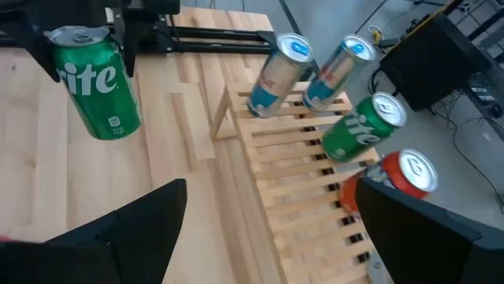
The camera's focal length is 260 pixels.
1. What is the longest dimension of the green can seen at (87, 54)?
about 126 millimetres
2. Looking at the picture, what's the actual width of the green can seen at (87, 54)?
about 58 millimetres
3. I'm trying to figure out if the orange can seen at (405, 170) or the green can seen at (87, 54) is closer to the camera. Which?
the green can
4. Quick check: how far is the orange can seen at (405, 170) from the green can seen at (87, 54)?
about 365 millimetres
